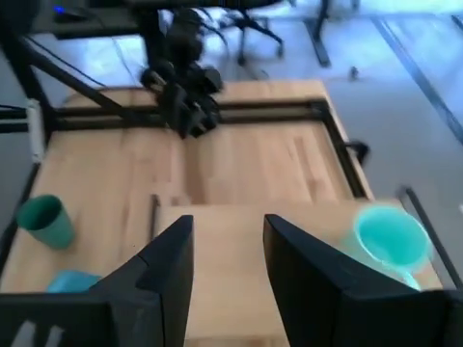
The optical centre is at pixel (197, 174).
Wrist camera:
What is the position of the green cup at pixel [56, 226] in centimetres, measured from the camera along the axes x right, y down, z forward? -26.2, 9.2, 55.4
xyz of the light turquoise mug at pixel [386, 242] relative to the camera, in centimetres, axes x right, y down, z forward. 24.8, 9.2, 42.2
